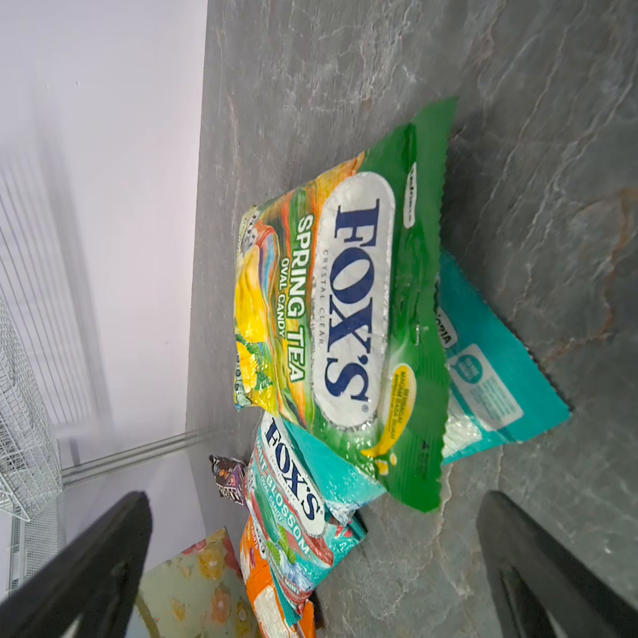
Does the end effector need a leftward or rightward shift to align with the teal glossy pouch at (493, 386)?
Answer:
Right
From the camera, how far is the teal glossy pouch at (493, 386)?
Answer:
Around 13.4 cm
